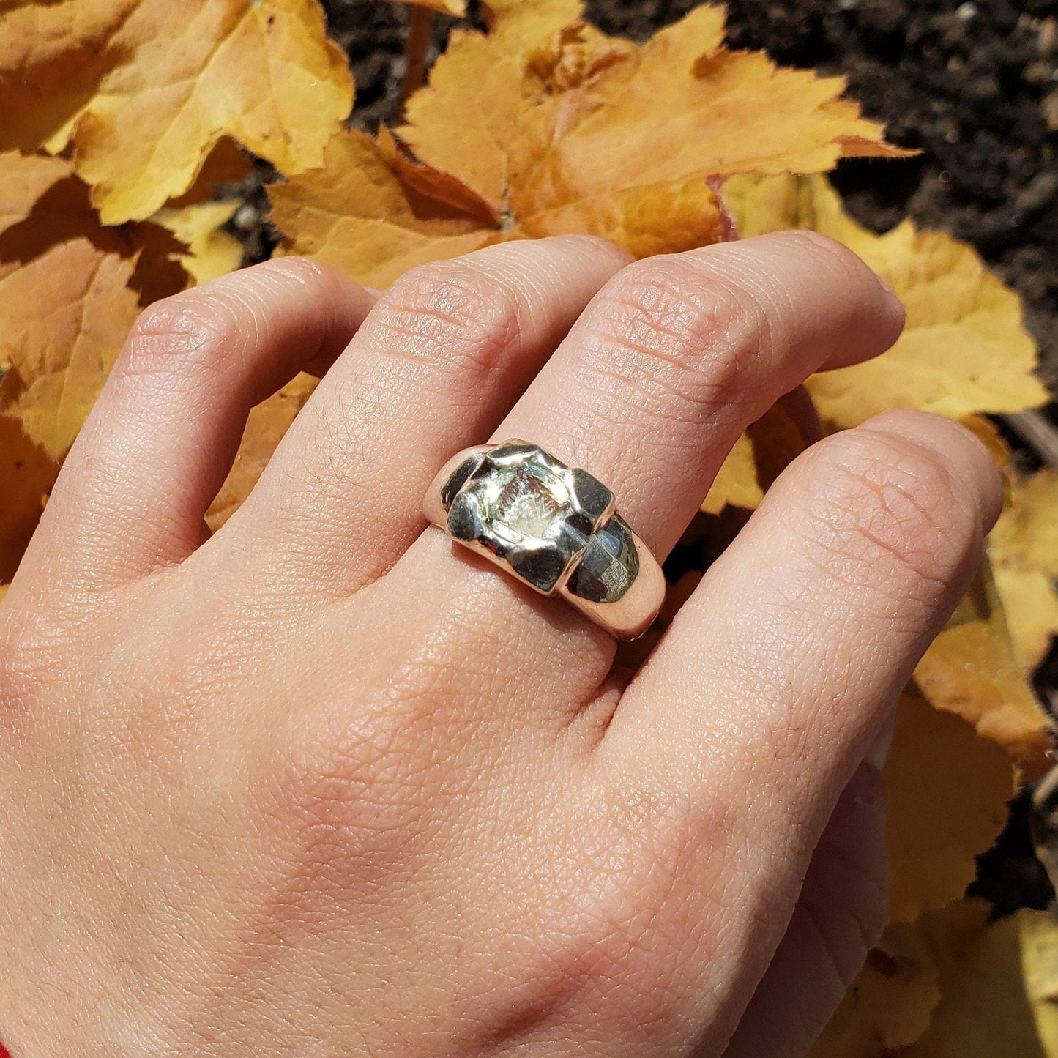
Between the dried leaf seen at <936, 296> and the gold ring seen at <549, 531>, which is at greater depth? dried leaf
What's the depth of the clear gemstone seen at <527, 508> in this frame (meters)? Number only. 0.116
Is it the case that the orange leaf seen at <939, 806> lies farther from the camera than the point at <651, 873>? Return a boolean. True
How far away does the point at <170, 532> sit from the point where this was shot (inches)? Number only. 5.3
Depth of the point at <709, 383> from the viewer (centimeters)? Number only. 12.4
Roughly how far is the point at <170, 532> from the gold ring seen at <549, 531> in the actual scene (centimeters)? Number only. 4.0
